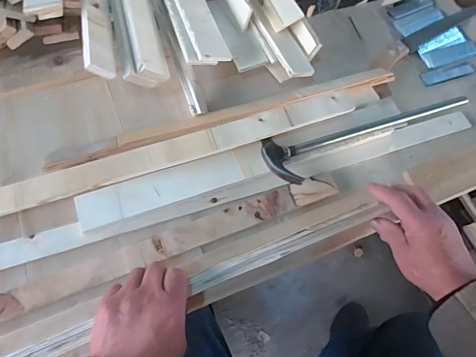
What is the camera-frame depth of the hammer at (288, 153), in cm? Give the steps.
Edges: (260, 145), (469, 101)
Real size across the line of sight: about 33.0 cm
Size in the image = sqrt((469 - 260)^2 + (145 - 101)^2) = 214 px
Focal length: about 360 px
Distance = focal length * real size / size in the image = 360 * 33.0 / 214 = 55.5 cm
